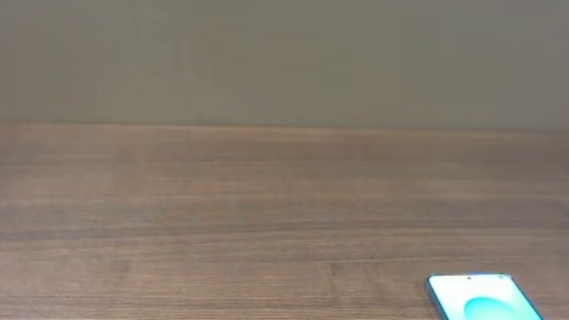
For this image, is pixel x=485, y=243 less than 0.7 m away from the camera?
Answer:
yes
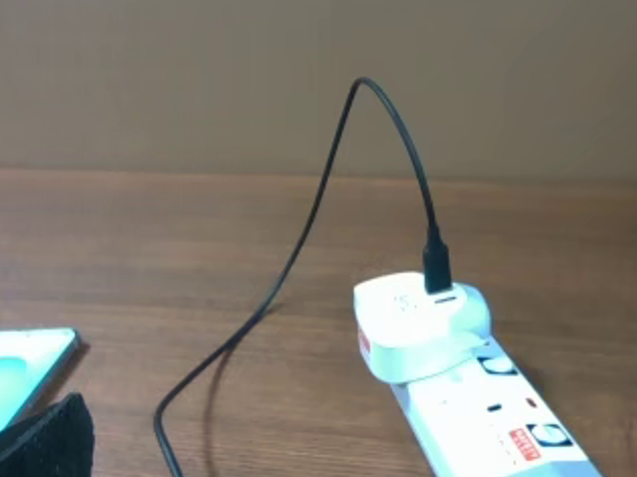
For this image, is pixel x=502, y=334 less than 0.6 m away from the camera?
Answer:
yes
